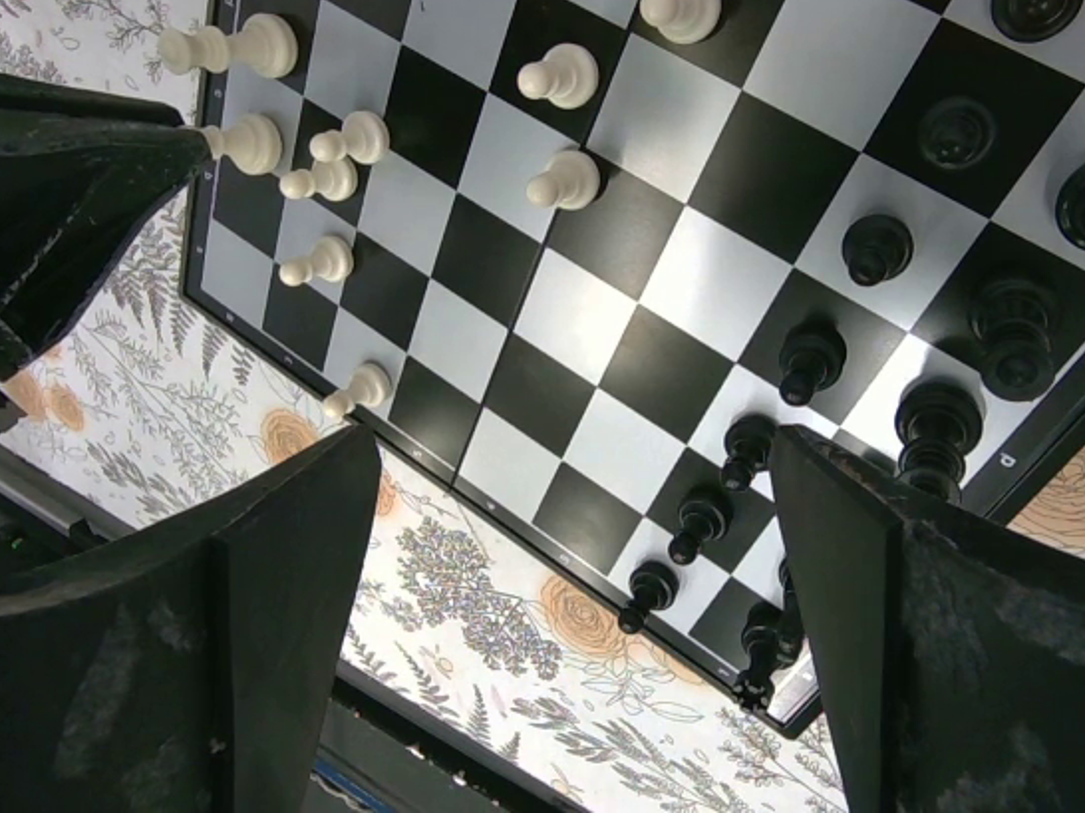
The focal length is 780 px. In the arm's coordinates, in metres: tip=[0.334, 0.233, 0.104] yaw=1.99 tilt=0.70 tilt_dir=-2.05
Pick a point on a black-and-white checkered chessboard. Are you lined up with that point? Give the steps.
Black-and-white checkered chessboard: at (573, 356)
Going straight down, the gripper lands at: (703, 331)
Gap right in the image ≈ -0.041 m
Gap up in the image ≈ -0.015 m
Image right, in the arm's axes = (cos(yaw), sin(yaw)) = (cos(1.99), sin(1.99)) = (-0.407, 0.913)
Image up, in the arm's axes = (-sin(yaw), cos(yaw)) = (-0.913, -0.407)
Move = gap right × image right + gap up × image up = -0.041 × (-0.407, 0.913) + (-0.015) × (-0.913, -0.407) = (0.030, -0.031) m
Goal = tip + move = (0.334, 0.233) + (0.030, -0.031) = (0.364, 0.202) m
Length of the move = √(0.030² + (-0.031)²) = 0.043 m
Lined up (within 0.02 m)? 0.043 ≥ 0.02, so no
